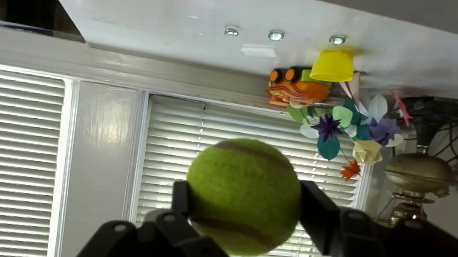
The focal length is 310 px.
How must the yellow-green tennis ball located at 244,185 translate in the camera frame (left/right, up/down, forward/back) to arrive where the orange toy located at 305,90 is?
(A) right by 19.2 centimeters; down by 13.4 centimeters; forward by 43.7 centimeters
(B) left by 19.2 centimeters; up by 13.4 centimeters; forward by 43.7 centimeters
(C) right by 19.2 centimeters; up by 13.4 centimeters; forward by 43.7 centimeters
(D) left by 19.2 centimeters; down by 13.4 centimeters; forward by 43.7 centimeters
(C)
Horizontal direction for moving the yellow cup to the yellow-green tennis ball? (left/right)
(A) right
(B) left
(B)
Is the yellow cup a place that the yellow-green tennis ball reaches by moving closer to the camera or farther from the camera?
(A) closer
(B) farther
(B)
